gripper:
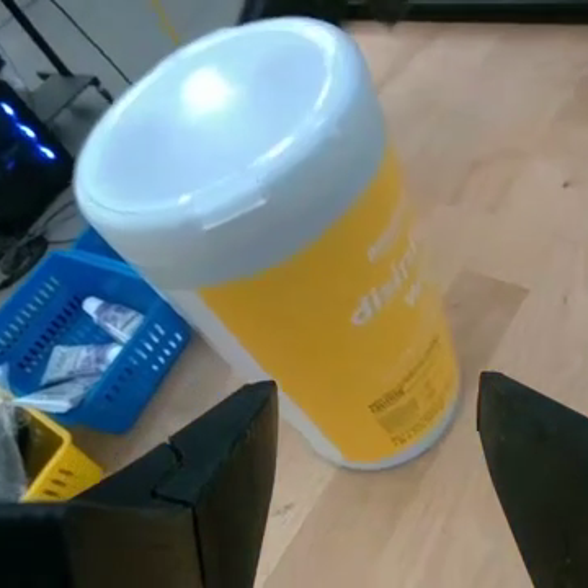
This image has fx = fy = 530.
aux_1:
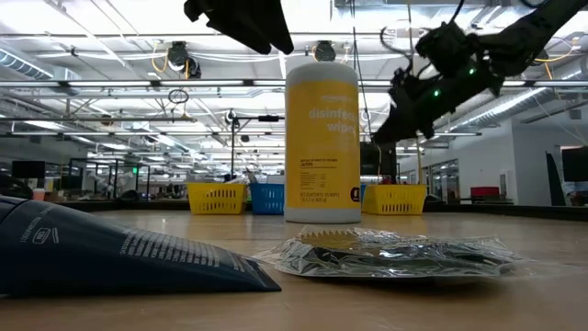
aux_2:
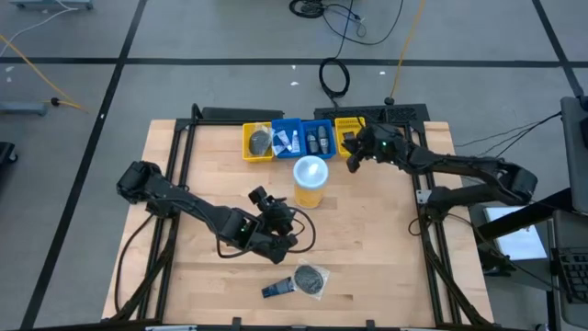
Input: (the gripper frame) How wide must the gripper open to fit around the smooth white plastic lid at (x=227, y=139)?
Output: 9.6 centimetres
